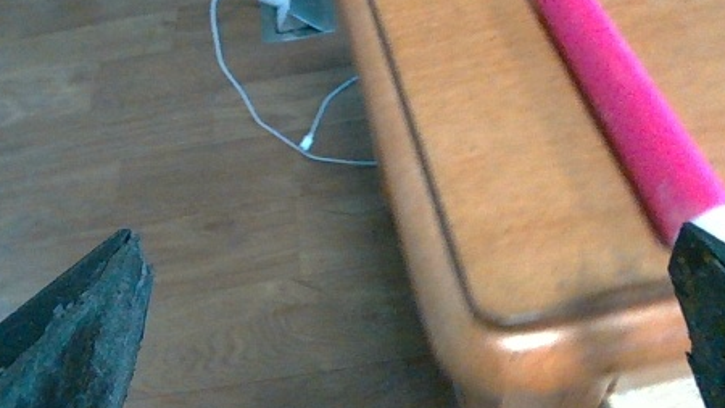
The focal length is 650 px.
Tell me whether the marker at (621,95) is left or right of the end effector.
Easy: right.
How far forward is the marker at (621,95), measured from the fingertips along where the gripper points?
7.1 centimeters or so.
